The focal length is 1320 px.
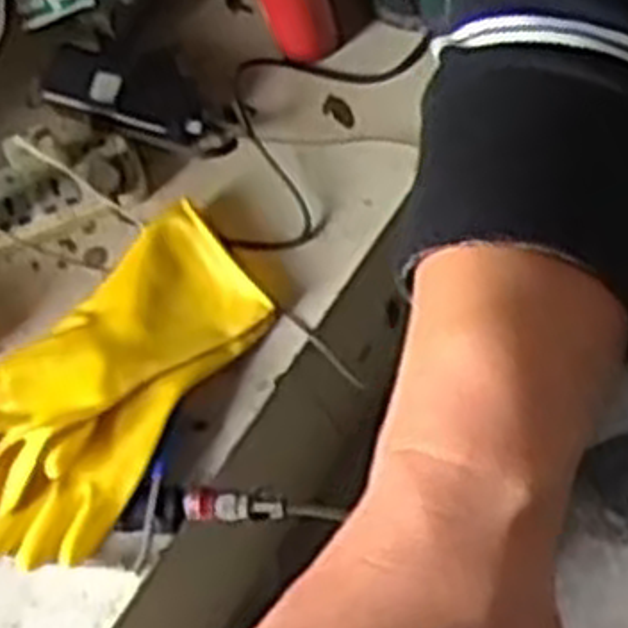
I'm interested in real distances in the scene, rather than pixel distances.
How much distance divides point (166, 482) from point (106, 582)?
0.256ft

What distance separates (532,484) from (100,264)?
27.25 inches

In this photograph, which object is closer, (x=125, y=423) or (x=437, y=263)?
(x=437, y=263)

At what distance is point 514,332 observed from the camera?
0.326m

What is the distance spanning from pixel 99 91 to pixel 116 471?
26.2cm

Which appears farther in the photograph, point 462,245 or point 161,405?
point 161,405

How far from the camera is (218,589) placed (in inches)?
48.06

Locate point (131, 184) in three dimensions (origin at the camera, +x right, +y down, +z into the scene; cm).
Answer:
(-12.9, -9.2, 94.7)

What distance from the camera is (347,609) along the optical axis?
309 millimetres

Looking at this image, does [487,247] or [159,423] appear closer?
[487,247]

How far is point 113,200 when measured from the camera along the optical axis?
3.110 feet

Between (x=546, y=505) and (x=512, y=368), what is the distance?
34 mm

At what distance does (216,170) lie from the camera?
957 millimetres

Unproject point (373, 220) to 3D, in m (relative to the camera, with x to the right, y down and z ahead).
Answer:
(0.043, -0.068, 0.958)

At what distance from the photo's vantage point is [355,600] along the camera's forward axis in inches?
12.19

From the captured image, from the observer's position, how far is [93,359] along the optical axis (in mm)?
930

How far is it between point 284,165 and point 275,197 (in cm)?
2.4

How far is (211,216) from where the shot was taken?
0.955 m

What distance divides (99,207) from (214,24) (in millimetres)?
155

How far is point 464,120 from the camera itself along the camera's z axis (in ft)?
1.228

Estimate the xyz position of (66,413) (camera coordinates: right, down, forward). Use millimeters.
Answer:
(-168, 67, 934)
